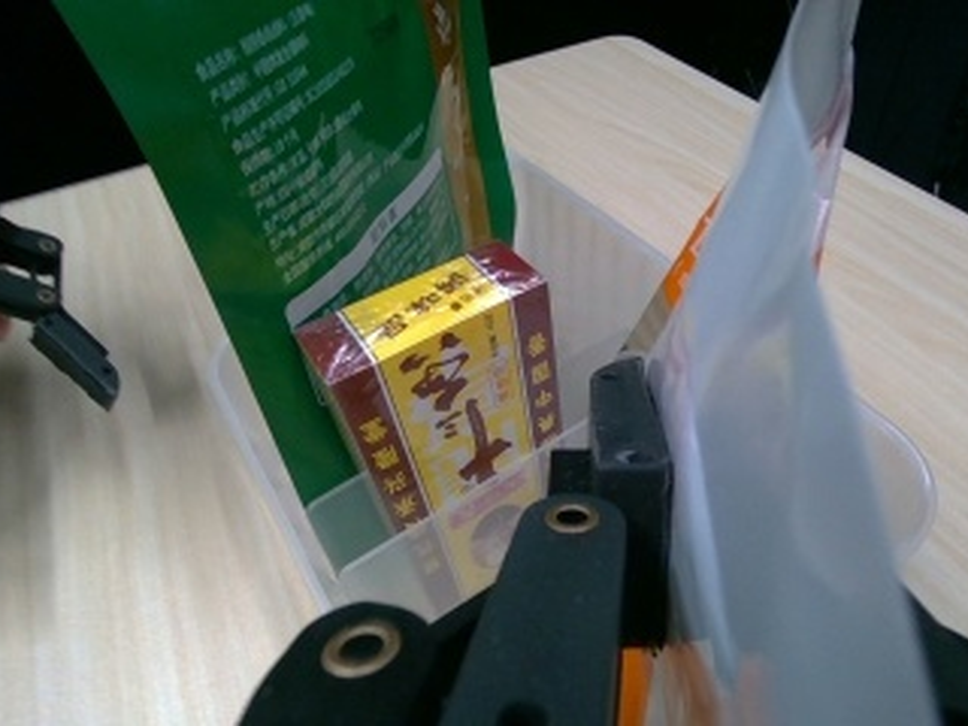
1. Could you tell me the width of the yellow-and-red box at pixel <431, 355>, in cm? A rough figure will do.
around 6 cm
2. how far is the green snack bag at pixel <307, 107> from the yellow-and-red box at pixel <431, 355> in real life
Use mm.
around 57 mm
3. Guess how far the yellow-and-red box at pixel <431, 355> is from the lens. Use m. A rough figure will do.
around 0.15 m
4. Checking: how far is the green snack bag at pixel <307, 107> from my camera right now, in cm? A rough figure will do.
around 13 cm
